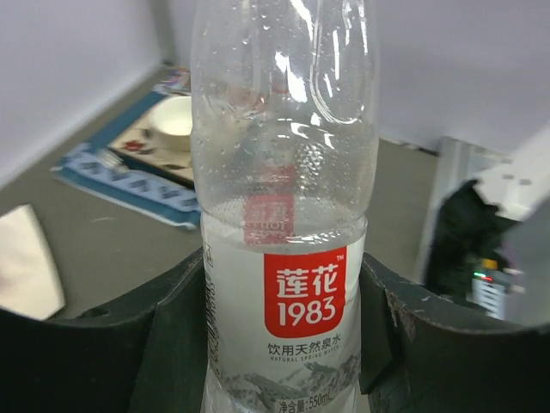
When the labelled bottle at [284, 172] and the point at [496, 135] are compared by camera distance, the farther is the point at [496, 135].
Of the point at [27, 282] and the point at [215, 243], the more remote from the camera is the point at [27, 282].
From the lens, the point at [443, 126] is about 723 millimeters away.
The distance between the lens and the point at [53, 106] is 659 millimeters.
